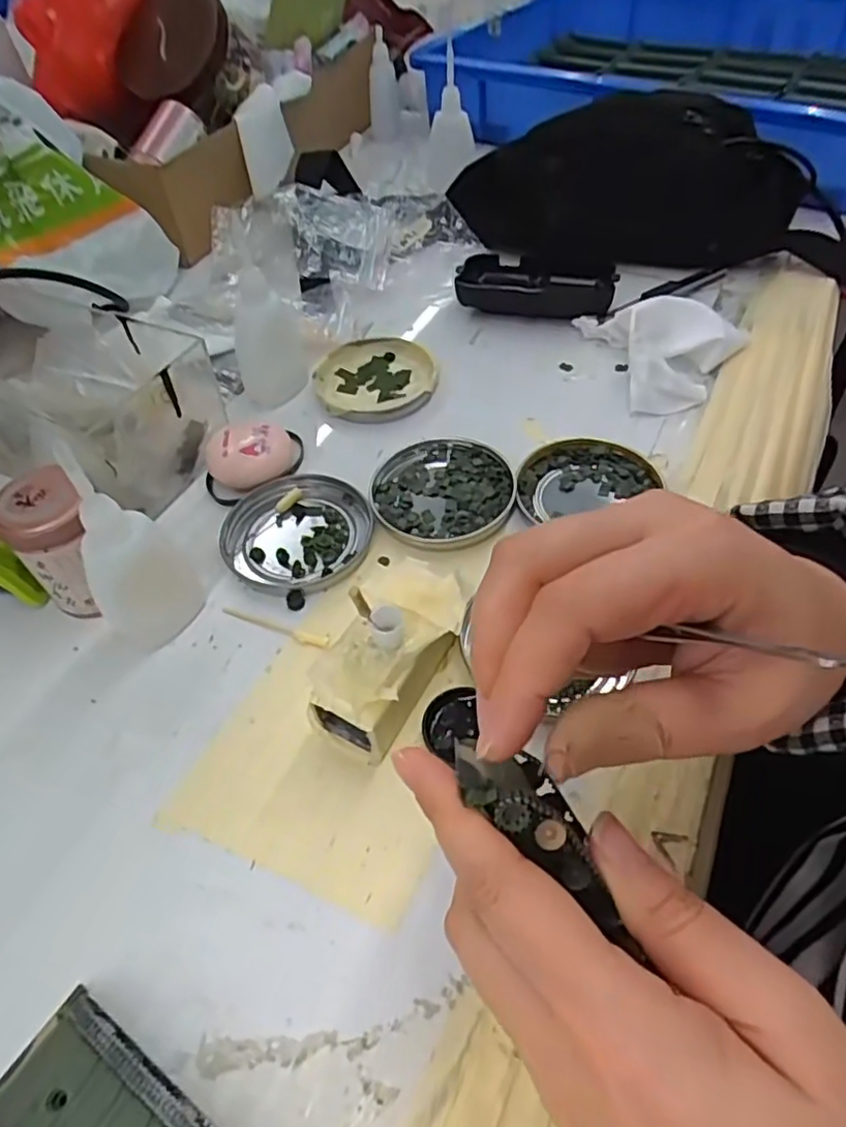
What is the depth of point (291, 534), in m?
0.354
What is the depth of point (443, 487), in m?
0.366
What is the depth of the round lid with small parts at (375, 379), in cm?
43.9
